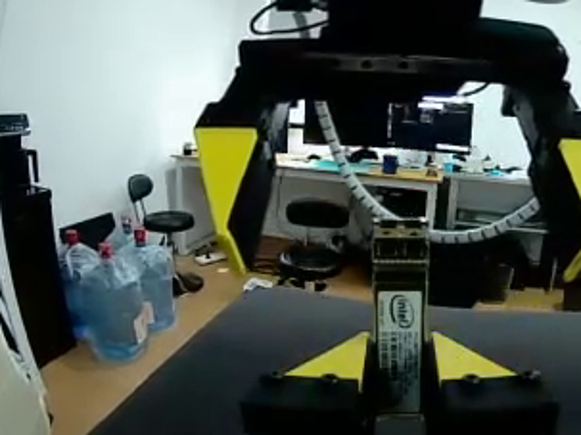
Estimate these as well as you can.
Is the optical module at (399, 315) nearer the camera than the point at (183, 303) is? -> yep
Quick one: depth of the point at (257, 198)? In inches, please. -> around 5.1 in
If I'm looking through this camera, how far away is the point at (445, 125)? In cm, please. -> around 243.7 cm
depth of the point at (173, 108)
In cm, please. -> around 271.8 cm
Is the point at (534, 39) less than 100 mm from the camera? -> nope
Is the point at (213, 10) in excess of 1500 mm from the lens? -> yep
